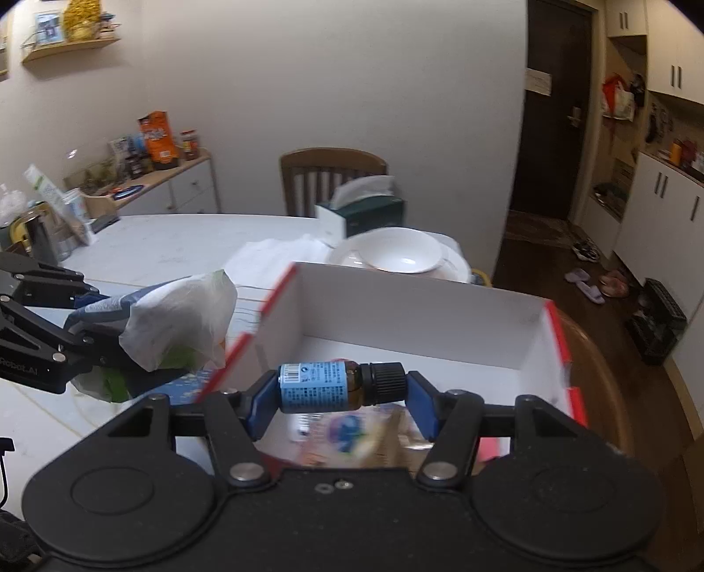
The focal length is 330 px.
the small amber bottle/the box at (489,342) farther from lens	box
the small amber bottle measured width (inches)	0.9
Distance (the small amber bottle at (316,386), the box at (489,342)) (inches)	10.7
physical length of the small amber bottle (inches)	2.2
